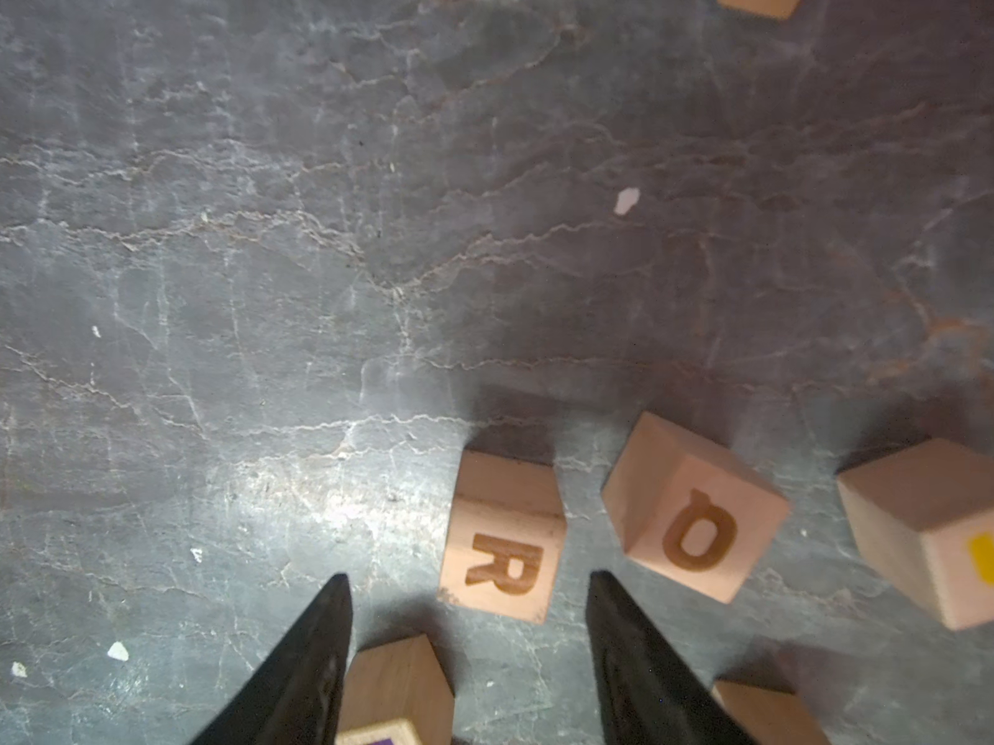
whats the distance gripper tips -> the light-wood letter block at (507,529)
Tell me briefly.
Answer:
0.8 inches away.
